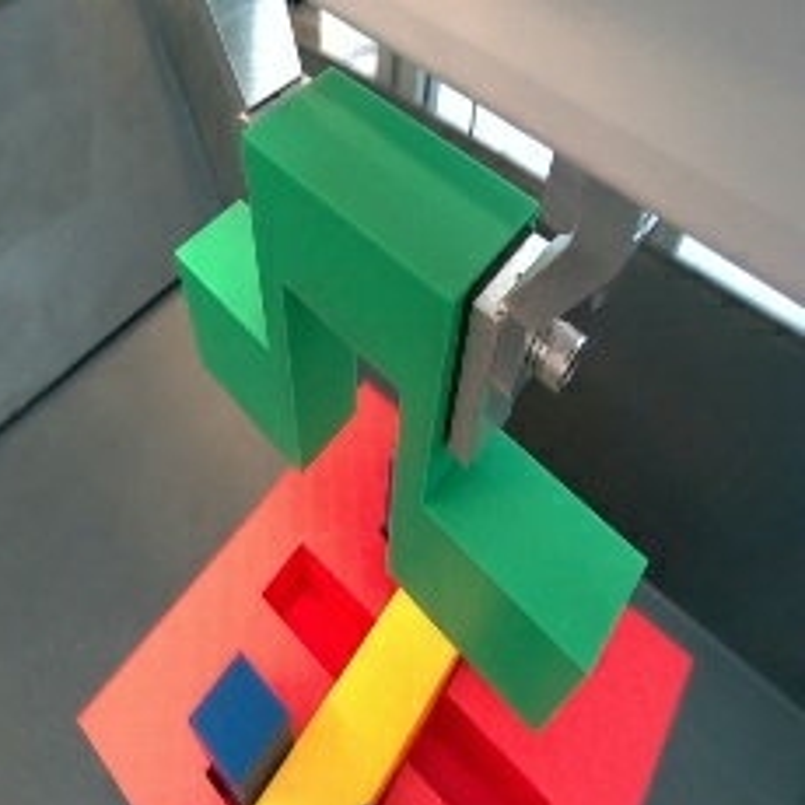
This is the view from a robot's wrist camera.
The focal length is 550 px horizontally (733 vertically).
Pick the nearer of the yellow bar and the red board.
the yellow bar

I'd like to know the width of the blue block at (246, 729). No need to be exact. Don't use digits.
four centimetres

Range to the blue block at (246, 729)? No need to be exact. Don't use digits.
twenty-two centimetres

